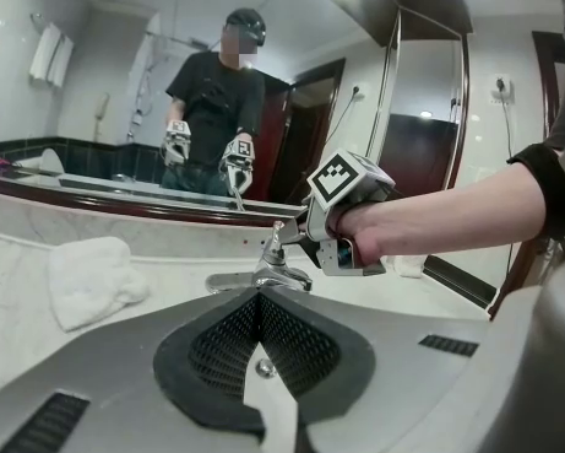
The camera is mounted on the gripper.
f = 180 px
Estimate how far the spot at pixel (x=266, y=145) lies from the spot at pixel (x=315, y=158) in the physical scene.
Options: 69 cm | 193 cm | 115 cm
69 cm

Measure the straight-line distance from the spot at pixel (x=269, y=97) to the spot at pixel (x=332, y=203).
Options: 376 cm | 182 cm
182 cm

From this vantage point, how far off is the spot at pixel (x=272, y=86)?
Options: 706 cm | 151 cm | 326 cm | 1526 cm
151 cm

Which is nearest the camera out of the spot at pixel (x=315, y=158) and the spot at pixel (x=175, y=285)?
Options: the spot at pixel (x=315, y=158) | the spot at pixel (x=175, y=285)
the spot at pixel (x=175, y=285)

Which one is farther, camera-wise: the spot at pixel (x=90, y=170) or the spot at pixel (x=332, y=203)?
Options: the spot at pixel (x=332, y=203) | the spot at pixel (x=90, y=170)
the spot at pixel (x=90, y=170)

Estimate the distance that separates the spot at pixel (x=272, y=86) and the spot at pixel (x=175, y=285).
Options: 192 cm | 851 cm | 404 cm
192 cm

Depth to the spot at pixel (x=266, y=145), please.
Options: 448 cm | 177 cm | 282 cm
177 cm

Depth of the spot at pixel (x=269, y=97) from the viewer?
Options: 278 cm | 47 cm | 86 cm | 154 cm
154 cm

